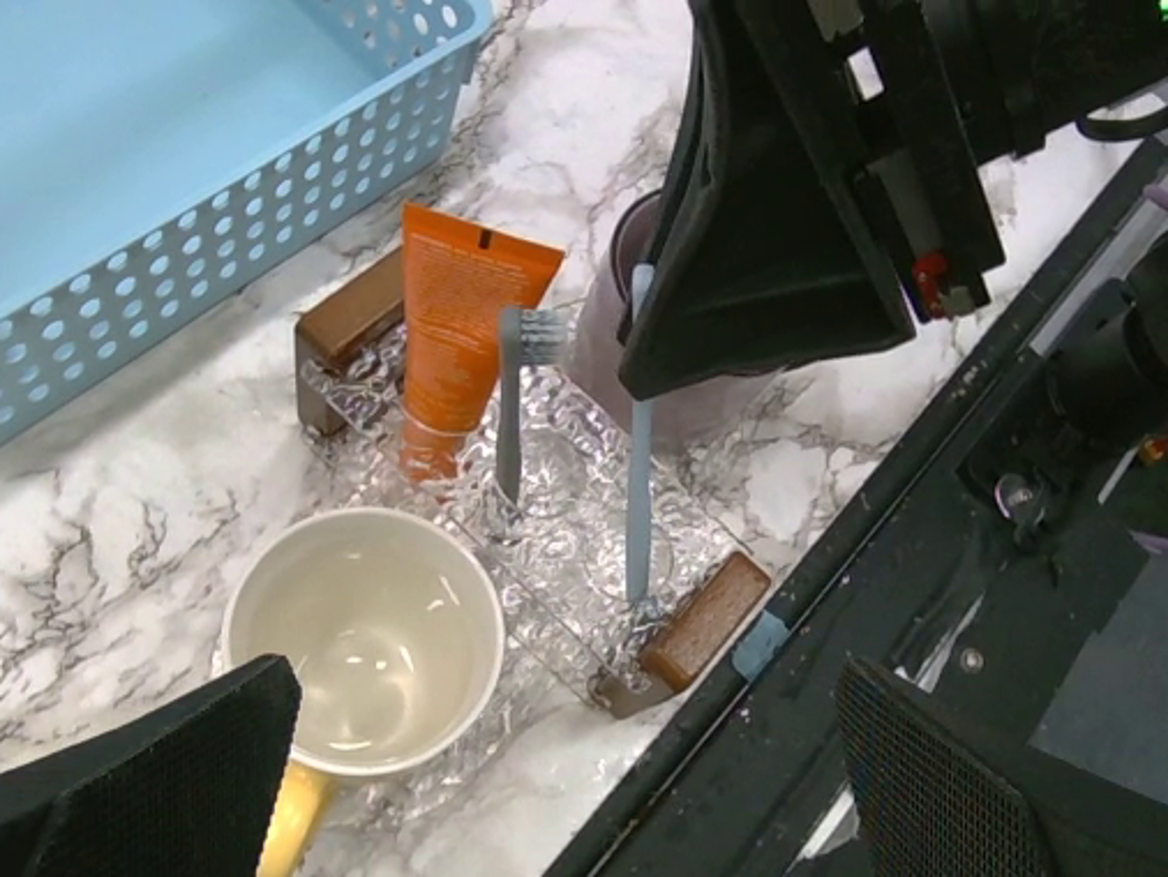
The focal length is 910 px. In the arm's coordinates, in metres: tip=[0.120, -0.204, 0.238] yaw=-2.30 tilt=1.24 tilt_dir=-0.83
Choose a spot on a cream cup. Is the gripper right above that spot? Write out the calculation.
Cream cup: at (375, 601)
Spot straight below the gripper: (430, 804)
Offset right in the image ≈ -0.028 m
Offset up in the image ≈ 0.067 m
Image right, in the arm's axes = (cos(yaw), sin(yaw)) = (cos(-2.30), sin(-2.30)) = (-0.666, -0.746)
Image up, in the arm's axes = (-sin(yaw), cos(yaw)) = (0.746, -0.666)
Move = offset right × image right + offset up × image up = -0.028 × (-0.666, -0.746) + 0.067 × (0.746, -0.666) = (0.069, -0.024) m
Target = tip + move = (0.120, -0.204) + (0.069, -0.024) = (0.189, -0.228) m
Length of the move = √(0.069² + (-0.024)²) = 0.073 m
Lined up (within 0.02 m)? 0.073 ≥ 0.02, so no
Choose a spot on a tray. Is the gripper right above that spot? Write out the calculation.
Tray: at (98, 167)
Spot straight below the gripper: (430, 804)
Offset right in the image ≈ -0.163 m
Offset up in the image ≈ 0.268 m
Image right, in the arm's axes = (cos(yaw), sin(yaw)) = (cos(-2.30), sin(-2.30)) = (-0.666, -0.746)
Image up, in the arm's axes = (-sin(yaw), cos(yaw)) = (0.746, -0.666)
Move = offset right × image right + offset up × image up = -0.163 × (-0.666, -0.746) + 0.268 × (0.746, -0.666) = (0.308, -0.057) m
Target = tip + move = (0.120, -0.204) + (0.308, -0.057) = (0.428, -0.261) m
Length of the move = √(0.308² + (-0.057)²) = 0.313 m
Lined up (within 0.02 m)? 0.313 ≥ 0.02, so no
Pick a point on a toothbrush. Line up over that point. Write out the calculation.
Toothbrush: at (534, 335)
Spot straight below the gripper: (430, 804)
Offset right in the image ≈ 0.001 m
Offset up in the image ≈ 0.093 m
Image right, in the arm's axes = (cos(yaw), sin(yaw)) = (cos(-2.30), sin(-2.30)) = (-0.666, -0.746)
Image up, in the arm's axes = (-sin(yaw), cos(yaw)) = (0.746, -0.666)
Move = offset right × image right + offset up × image up = 0.001 × (-0.666, -0.746) + 0.093 × (0.746, -0.666) = (0.069, -0.063) m
Target = tip + move = (0.120, -0.204) + (0.069, -0.063) = (0.189, -0.267) m
Length of the move = √(0.069² + (-0.063)²) = 0.093 m
Already lined up (within 0.02 m)? 0.093 ≥ 0.02, so no
